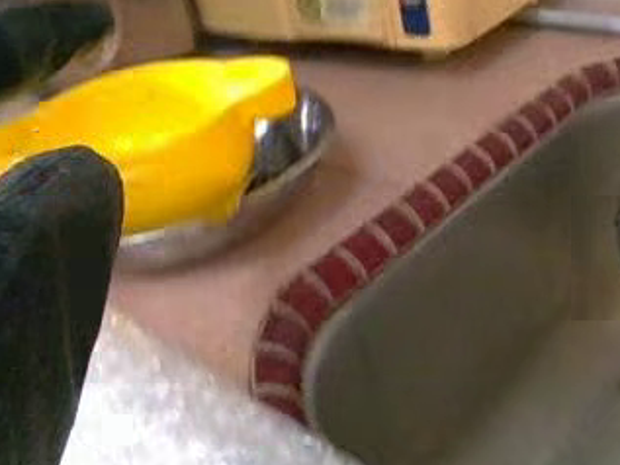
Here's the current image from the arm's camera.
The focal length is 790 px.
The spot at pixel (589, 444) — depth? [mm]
It's 404 millimetres away.

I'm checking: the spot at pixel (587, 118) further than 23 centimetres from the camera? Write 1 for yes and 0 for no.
1

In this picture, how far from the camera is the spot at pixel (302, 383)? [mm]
Somewhere near 269 millimetres.

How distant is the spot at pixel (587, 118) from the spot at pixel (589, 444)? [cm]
Close to 16.6 centimetres.

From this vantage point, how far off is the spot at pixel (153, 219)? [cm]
Around 30.3 centimetres.

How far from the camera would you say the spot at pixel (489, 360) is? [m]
It's about 0.386 metres away.

